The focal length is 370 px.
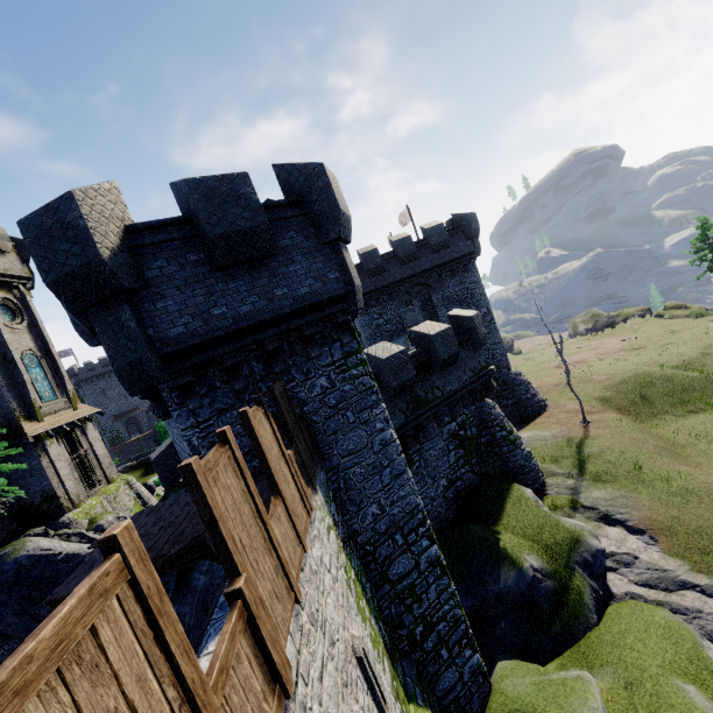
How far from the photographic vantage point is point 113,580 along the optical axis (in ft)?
6.51

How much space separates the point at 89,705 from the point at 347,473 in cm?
818

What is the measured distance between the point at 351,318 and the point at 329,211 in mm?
2802

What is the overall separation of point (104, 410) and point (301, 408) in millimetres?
81142

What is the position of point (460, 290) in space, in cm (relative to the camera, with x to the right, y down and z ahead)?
(789, -501, 2810)

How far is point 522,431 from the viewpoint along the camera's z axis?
83.3 ft

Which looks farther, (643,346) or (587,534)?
(643,346)

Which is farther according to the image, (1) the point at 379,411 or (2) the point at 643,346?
(2) the point at 643,346

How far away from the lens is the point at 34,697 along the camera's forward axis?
146 cm

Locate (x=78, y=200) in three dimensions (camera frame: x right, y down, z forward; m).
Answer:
(-4.77, -2.68, 6.40)

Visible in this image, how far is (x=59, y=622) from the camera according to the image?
5.37 ft

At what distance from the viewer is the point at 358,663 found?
5.84 m

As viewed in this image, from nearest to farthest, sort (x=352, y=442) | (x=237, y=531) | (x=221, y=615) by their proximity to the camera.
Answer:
(x=237, y=531) < (x=221, y=615) < (x=352, y=442)

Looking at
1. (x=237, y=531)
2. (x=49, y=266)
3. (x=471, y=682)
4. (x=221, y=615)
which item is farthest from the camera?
(x=471, y=682)

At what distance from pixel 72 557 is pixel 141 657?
84.4ft

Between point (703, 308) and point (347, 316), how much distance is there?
194 feet

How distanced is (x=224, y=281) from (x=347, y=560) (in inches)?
257

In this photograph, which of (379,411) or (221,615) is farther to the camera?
(379,411)

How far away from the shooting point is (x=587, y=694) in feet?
31.7

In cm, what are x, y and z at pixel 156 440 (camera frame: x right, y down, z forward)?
(-3339, 1404, 6268)

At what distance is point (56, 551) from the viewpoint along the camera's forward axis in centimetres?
2051

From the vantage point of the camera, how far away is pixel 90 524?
24745 mm

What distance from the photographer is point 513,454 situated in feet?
63.3
